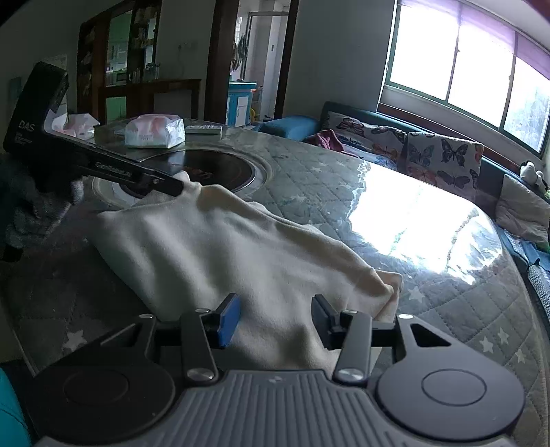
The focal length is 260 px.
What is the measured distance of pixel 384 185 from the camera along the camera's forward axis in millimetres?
479

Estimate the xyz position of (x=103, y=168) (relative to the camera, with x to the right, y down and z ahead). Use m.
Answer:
(-0.136, -0.055, 0.165)

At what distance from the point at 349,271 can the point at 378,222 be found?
16.2 centimetres

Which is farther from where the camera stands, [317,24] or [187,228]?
[317,24]

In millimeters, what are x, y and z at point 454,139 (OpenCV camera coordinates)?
(1250, -691, 1374)

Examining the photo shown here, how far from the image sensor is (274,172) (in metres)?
0.44

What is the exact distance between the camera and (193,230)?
0.785 ft

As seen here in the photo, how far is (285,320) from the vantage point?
17.0cm

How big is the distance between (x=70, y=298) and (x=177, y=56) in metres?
2.71

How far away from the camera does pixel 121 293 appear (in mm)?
188

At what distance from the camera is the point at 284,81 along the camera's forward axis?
1844 mm

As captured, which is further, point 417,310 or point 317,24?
point 317,24

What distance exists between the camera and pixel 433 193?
0.51 meters

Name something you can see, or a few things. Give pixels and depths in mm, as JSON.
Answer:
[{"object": "quilted table cover", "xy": [447, 309], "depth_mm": 221}]

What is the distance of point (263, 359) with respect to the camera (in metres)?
0.15

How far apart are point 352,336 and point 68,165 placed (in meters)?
0.22

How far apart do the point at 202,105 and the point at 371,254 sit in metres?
2.46
